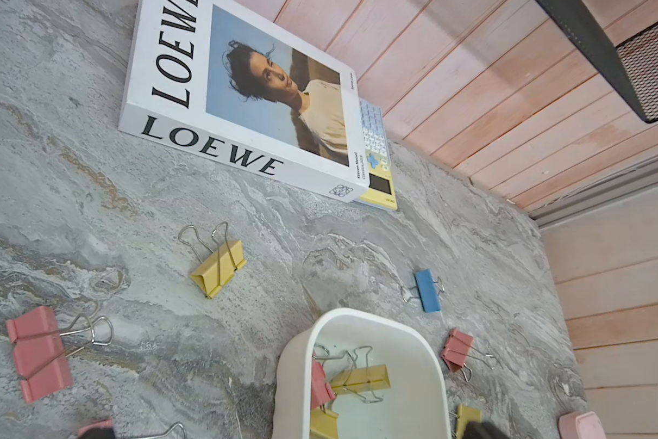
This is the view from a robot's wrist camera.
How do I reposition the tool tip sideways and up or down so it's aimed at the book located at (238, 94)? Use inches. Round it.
2 inches left, then 1 inch up
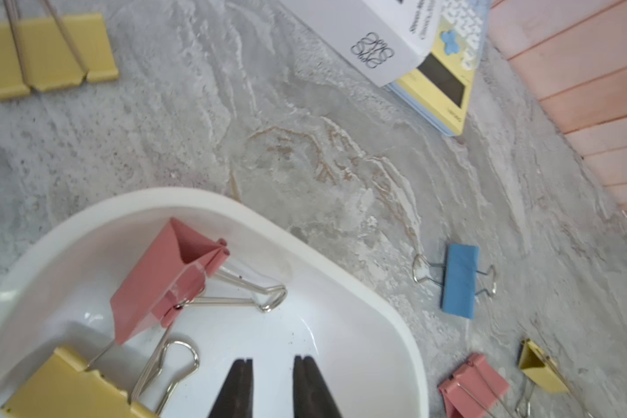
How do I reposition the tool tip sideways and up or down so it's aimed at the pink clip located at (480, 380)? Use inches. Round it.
6 inches right, then 5 inches down
